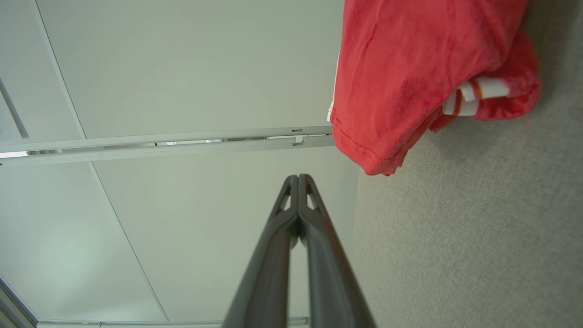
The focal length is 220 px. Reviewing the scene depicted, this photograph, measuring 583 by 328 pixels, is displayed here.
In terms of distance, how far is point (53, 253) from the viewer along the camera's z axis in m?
0.555

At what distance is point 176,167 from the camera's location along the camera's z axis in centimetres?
46.9

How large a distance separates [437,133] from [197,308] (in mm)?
771

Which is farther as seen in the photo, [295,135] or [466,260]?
[295,135]

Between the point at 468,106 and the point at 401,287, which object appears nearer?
the point at 468,106

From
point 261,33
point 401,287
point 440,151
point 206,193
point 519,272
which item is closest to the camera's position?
point 519,272

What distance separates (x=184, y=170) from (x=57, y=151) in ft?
0.862

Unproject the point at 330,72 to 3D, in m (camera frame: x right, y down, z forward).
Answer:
(0.071, -0.162, 0.407)

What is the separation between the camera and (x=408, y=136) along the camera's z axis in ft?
0.421

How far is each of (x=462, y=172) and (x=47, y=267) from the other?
3.061 ft

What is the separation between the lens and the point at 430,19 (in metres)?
0.101

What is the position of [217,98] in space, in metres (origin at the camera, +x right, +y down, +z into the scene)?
(-0.136, -0.119, 0.416)

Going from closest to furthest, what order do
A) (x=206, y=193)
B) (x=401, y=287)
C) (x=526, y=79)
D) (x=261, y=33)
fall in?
(x=526, y=79) < (x=401, y=287) < (x=261, y=33) < (x=206, y=193)

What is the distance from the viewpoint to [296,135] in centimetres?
45.0

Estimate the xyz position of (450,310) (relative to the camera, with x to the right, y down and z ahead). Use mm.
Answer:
(126, 118, 173)

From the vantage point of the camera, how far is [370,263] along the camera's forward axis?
34.2 cm

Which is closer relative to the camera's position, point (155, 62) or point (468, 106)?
point (468, 106)

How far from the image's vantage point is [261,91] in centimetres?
41.5

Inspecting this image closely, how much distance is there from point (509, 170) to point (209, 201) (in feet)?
1.634

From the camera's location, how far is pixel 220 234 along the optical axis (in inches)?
21.42

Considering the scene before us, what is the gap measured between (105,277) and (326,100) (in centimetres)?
73.9

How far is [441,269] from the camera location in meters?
0.179

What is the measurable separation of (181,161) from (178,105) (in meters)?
0.113
